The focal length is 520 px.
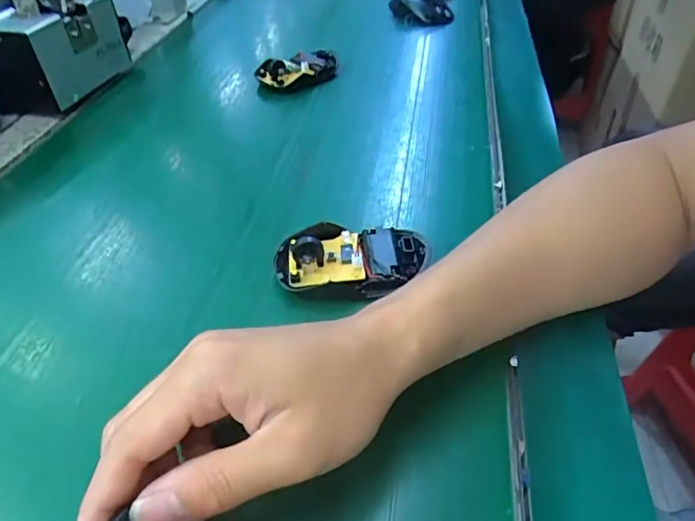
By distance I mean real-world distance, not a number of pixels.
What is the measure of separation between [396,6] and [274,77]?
0.272 meters

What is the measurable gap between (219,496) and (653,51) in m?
1.246

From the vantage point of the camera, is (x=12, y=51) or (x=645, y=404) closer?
(x=12, y=51)

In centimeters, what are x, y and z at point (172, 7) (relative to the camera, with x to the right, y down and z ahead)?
(-23.8, -34.5, 71.2)

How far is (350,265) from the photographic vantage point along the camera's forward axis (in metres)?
0.324

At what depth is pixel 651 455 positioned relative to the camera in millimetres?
1012

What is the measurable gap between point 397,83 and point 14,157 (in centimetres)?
36.3

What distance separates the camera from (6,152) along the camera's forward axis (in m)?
0.462

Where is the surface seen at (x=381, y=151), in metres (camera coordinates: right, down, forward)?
(0.028, -0.092, 0.441)

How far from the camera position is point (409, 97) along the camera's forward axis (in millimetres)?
513

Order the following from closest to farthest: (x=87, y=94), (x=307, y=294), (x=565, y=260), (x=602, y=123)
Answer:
(x=565, y=260)
(x=307, y=294)
(x=87, y=94)
(x=602, y=123)

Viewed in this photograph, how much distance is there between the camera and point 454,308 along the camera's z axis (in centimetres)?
24.4

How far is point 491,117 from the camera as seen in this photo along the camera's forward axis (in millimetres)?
504

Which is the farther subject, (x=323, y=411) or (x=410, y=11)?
(x=410, y=11)

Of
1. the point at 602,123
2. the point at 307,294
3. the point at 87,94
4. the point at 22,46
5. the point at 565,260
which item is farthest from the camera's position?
the point at 602,123

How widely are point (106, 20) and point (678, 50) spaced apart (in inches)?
41.16

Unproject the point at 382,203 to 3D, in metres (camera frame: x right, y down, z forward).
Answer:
(0.026, -0.043, 0.390)

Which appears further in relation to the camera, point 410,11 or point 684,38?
point 684,38

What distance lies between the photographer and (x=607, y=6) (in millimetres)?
1594

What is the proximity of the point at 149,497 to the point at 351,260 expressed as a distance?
0.583 ft

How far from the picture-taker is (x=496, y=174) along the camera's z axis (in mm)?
418

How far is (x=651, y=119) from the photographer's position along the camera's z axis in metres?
1.114

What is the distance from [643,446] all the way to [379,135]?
3.005 ft
